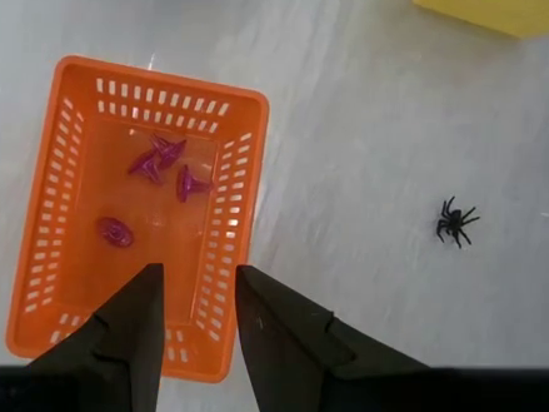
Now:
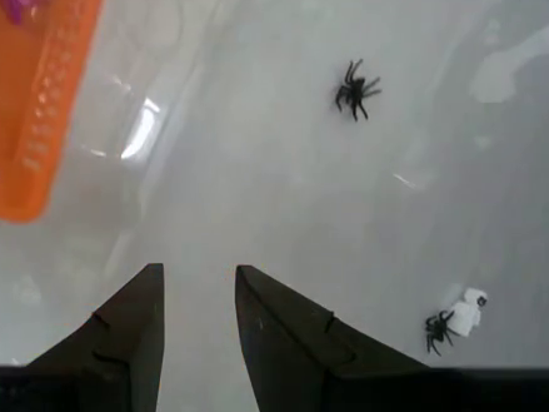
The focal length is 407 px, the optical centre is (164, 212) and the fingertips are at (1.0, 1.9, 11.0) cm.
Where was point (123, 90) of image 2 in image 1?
[264, 263]
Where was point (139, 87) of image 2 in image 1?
[277, 250]
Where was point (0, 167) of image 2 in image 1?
[182, 327]
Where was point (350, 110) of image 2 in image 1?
[452, 238]
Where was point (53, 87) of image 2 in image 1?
[218, 259]
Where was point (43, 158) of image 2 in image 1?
[221, 330]
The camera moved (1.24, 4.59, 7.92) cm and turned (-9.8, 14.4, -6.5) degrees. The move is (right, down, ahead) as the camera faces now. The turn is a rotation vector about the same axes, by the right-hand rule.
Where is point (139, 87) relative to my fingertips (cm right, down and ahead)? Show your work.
In image 1: (277, 250)
Lens distortion: small
Without the rotation = (277, 250) rotated by (9.8, -14.4, 6.5) degrees = (171, 186)
Parallax in y = 186 − 87 = 99 px
Pixels from centre = 186 − 212 = -26 px
Depth = (focal length × move down − pixels from centre × move ahead) ÷ parallax = (407 × 4.59 − (-26) × 7.92) ÷ 99 = (1868.13 − (-205.92)) ÷ 99 = 2074.05 ÷ 99 = 21.0 cm
Right of the camera = (x − centre x) × depth ÷ focal length = (139 − 164) × 21.0 ÷ 407 = -1.3 cm
Down from the camera = (y − centre y) × depth ÷ focal length = (87 − 212) × 21.0 ÷ 407 = -6.4 cm
From the fingertips = (right, down, depth) − fingertips = (-1.3, -6.4, 21.0) − (1.0, 1.9, 11.0) = (-2.3, -8.3, 10.0) cm
Would the fingertips close on that exact spot? no
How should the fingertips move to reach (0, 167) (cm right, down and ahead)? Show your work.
In image 1: (182, 327)
Lens distortion: small
Without the rotation = (182, 327) rotated by (9.8, -14.4, 6.5) degrees = (70, 252)
Parallax in y = 252 − 167 = 85 px
Pixels from centre = 252 − 212 = 40 px
Depth = (focal length × move down − pixels from centre × move ahead) ÷ parallax = (407 × 4.59 − 40 × 7.92) ÷ 85 = (1868.13 − 316.8) ÷ 85 = 1551.33 ÷ 85 = 18.3 cm
Right of the camera = (x − centre x) × depth ÷ focal length = (0 − 164) × 18.3 ÷ 407 = -7.4 cm
Down from the camera = (y − centre y) × depth ÷ focal length = (167 − 212) × 18.3 ÷ 407 = -2.0 cm
From the fingertips = (right, down, depth) − fingertips = (-7.4, -2.0, 18.3) − (1.0, 1.9, 11.0) = (-8.4, -3.9, 7.3) cm
Would the fingertips close on that exact spot? no
